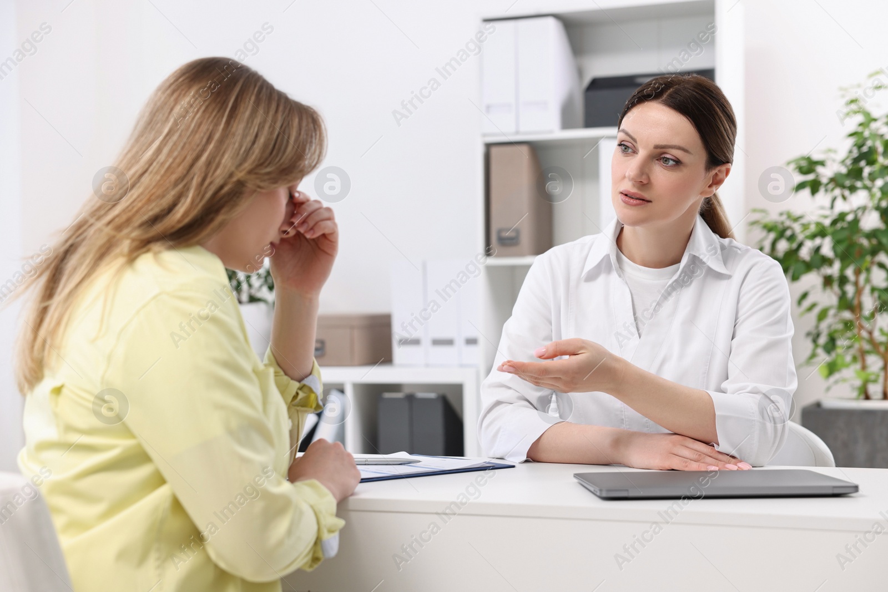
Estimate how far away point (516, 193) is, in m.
2.549
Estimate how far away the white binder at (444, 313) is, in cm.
266.6
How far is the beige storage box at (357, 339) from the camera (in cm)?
271.7
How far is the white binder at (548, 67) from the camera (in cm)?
248.0
